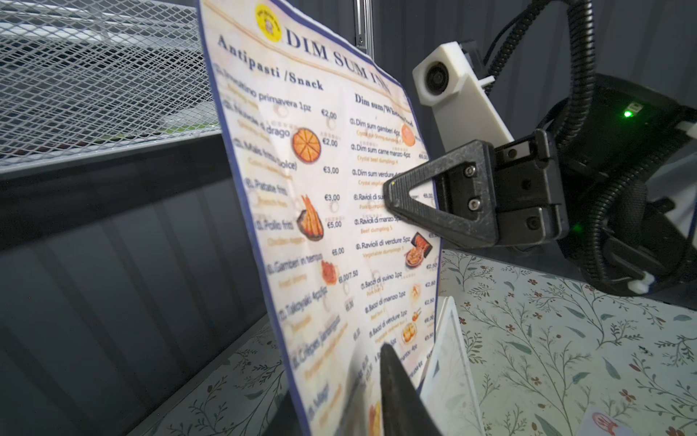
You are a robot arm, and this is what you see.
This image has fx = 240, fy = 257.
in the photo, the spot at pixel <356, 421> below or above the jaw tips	Below
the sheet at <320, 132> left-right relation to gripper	Left
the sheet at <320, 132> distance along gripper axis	2 inches
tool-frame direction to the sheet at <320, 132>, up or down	Up
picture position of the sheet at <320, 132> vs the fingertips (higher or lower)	Higher
